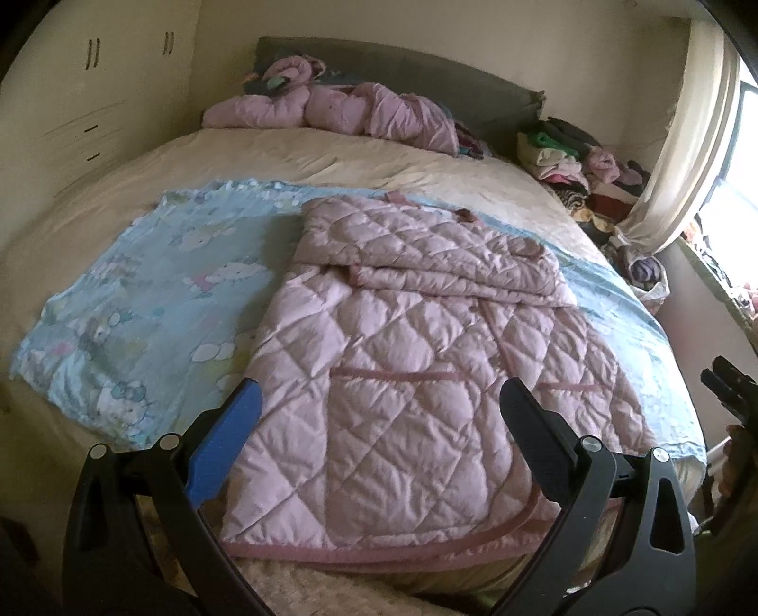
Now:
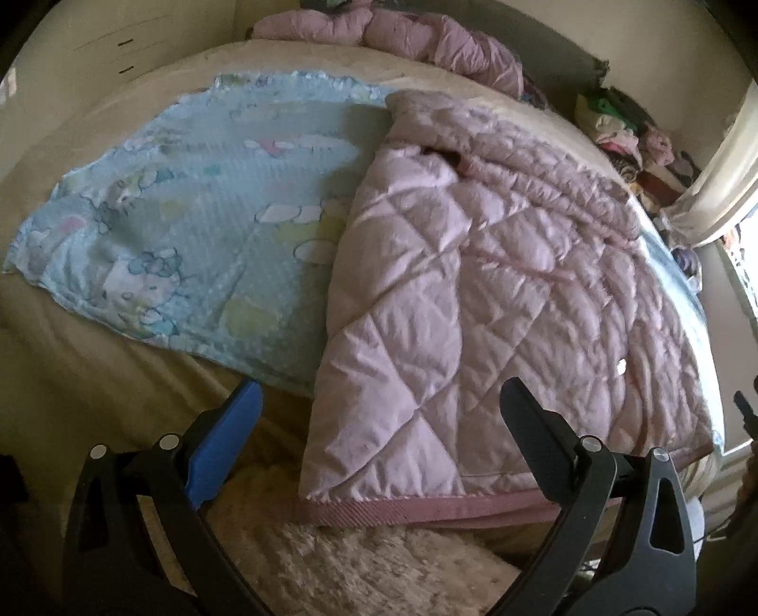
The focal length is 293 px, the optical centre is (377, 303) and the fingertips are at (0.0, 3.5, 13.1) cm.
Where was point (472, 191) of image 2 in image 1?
[356, 307]
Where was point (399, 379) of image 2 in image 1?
[279, 472]
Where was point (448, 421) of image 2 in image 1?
[316, 498]
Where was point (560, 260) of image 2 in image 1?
[440, 353]
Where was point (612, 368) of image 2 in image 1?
[491, 442]
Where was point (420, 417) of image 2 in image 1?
[295, 496]
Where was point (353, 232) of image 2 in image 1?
[250, 368]
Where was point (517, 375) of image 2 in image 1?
[371, 465]
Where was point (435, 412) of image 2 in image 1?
[306, 492]
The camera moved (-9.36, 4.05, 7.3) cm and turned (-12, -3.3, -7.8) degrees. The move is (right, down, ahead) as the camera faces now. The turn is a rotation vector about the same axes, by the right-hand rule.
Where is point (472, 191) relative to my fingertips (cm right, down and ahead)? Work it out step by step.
Match in image 1: (356, 307)
Lens distortion: too large to triangulate
Depth by eye ~ 25.9 cm
Right of the camera ~ 9.2 cm
Down from the camera ~ -10.9 cm
Offset = (right, down, depth) - fingertips = (9.2, -10.9, 25.9) - (0.0, 3.5, 13.1) = (9.2, -14.4, 12.8) cm
If I closed now, would that point be between the fingertips? no
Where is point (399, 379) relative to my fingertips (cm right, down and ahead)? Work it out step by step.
Match in image 1: (279, 472)
Lens distortion: too large to triangulate
Depth by eye ~ 14.8 cm
Right of the camera ~ 1.1 cm
Down from the camera ~ 4.0 cm
Offset = (right, down, depth) - fingertips = (1.1, 4.0, 14.8) - (0.0, 3.5, 13.1) = (1.1, 0.5, 1.7) cm
If I closed now, would that point be between the fingertips? no
